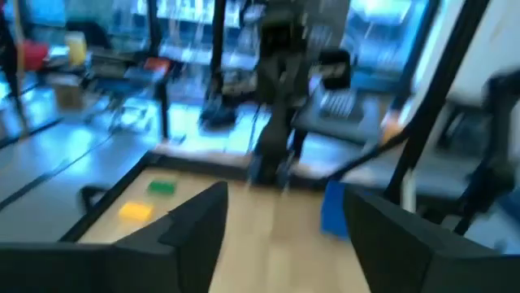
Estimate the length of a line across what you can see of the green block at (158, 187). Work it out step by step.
True size ≈ 7.1 cm
Edges: (148, 186), (174, 189)
Size in pixels = √((174 - 148)² + (189 - 186)²) = 26 px
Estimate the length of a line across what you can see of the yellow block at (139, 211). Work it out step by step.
True size ≈ 7.1 cm
Edges: (121, 208), (151, 214)
Size in pixels = √((151 - 121)² + (214 - 208)²) = 31 px
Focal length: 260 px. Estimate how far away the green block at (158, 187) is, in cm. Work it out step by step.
Depth = focal length · true size / size in pixels = 260 · 7.1 / 26 = 71.0 cm
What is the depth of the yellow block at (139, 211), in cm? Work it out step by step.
Depth = focal length · true size / size in pixels = 260 · 7.1 / 31 = 59.5 cm
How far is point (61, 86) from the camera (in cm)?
300.3
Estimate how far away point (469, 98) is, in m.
2.714
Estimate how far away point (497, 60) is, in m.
2.491
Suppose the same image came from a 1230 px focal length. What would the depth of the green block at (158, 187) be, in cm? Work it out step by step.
Depth = focal length · true size / size in pixels = 1230 · 7.1 / 26 = 335.9 cm
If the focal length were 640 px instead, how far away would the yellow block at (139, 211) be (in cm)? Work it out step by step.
Depth = focal length · true size / size in pixels = 640 · 7.1 / 31 = 146.6 cm
